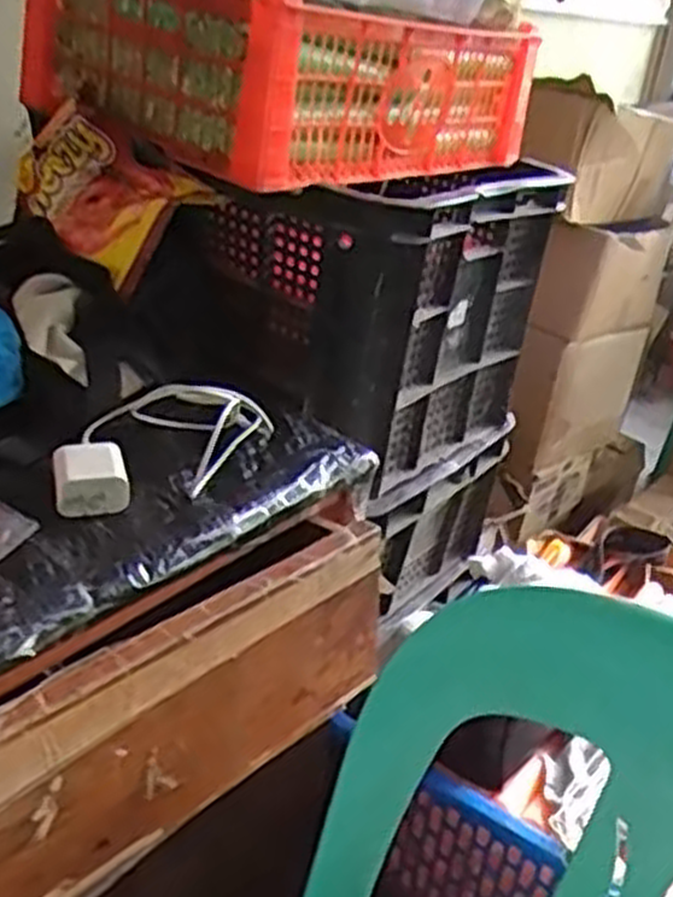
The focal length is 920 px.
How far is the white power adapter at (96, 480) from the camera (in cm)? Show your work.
Edge pixels: (53, 480), (129, 480)
Physical size: about 4.9 cm
Size in pixels = 129 - 53 = 76 px
Distance = focal length * physical size / size in pixels = 920 * 4.9 / 76 = 59.3 cm
